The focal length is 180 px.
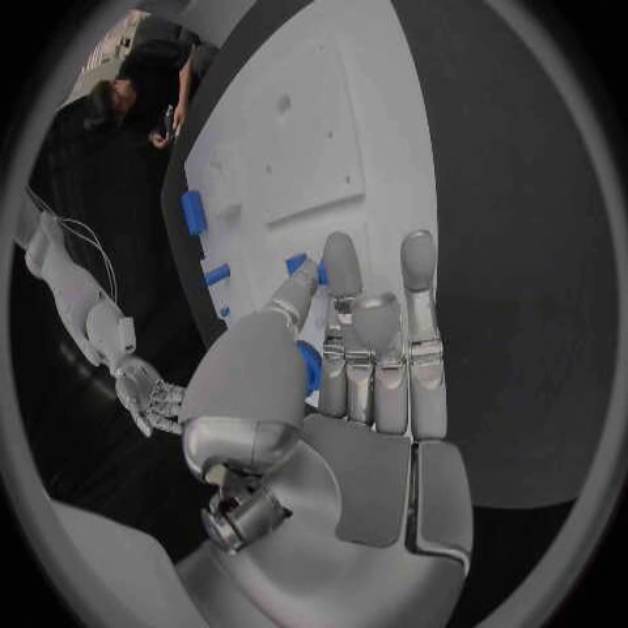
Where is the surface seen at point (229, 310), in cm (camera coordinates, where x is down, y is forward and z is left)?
(-0.7, 29.6, 15.4)

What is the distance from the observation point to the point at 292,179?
0.137 m

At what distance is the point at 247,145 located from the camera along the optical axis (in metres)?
0.152

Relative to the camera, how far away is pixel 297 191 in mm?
139

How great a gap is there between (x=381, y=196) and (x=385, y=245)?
0.029m

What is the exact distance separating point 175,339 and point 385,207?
866 millimetres

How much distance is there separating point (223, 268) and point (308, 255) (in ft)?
0.482

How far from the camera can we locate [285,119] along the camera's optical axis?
0.118 m

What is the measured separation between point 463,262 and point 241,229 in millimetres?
241

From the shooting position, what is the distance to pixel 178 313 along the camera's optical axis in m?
0.645

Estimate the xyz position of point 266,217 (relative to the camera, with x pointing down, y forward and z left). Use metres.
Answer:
(-0.082, 0.171, 0.052)

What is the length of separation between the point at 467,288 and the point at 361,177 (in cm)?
10.0

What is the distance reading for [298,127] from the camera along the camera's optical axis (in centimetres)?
11.5

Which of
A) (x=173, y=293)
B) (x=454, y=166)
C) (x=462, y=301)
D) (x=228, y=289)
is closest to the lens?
(x=454, y=166)

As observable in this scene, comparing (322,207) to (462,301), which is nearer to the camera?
(462,301)

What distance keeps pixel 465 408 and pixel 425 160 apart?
176 mm

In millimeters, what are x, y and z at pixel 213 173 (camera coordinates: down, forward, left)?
(-148, 181, 133)

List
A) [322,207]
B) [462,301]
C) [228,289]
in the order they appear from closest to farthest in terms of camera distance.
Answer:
1. [462,301]
2. [322,207]
3. [228,289]

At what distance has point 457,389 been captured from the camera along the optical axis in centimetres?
12.7

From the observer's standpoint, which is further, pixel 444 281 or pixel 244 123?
pixel 244 123

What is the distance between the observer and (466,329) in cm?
10.8

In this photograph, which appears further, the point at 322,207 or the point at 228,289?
the point at 228,289

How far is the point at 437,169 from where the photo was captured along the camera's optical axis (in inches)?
3.29
